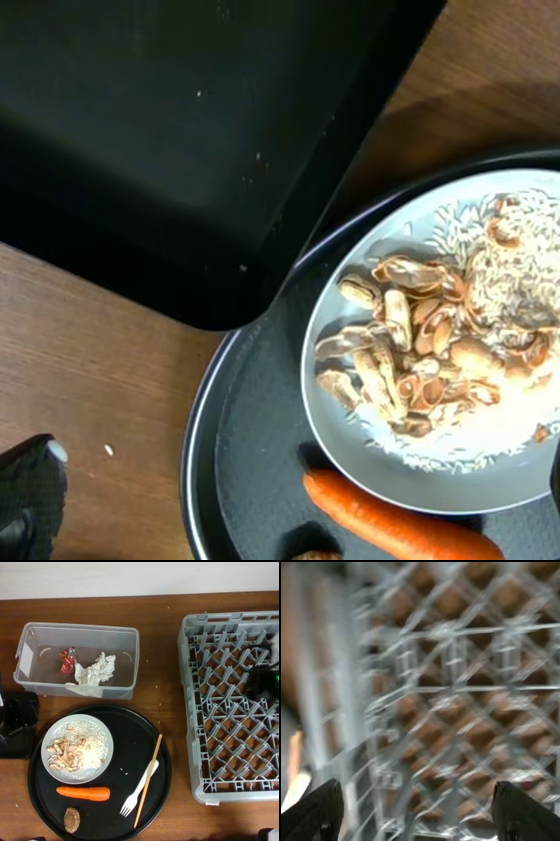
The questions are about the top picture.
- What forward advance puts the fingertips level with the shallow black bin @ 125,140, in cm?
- Around 15 centimetres to go.
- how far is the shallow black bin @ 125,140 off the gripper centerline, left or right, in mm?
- Something like 79 millimetres left.
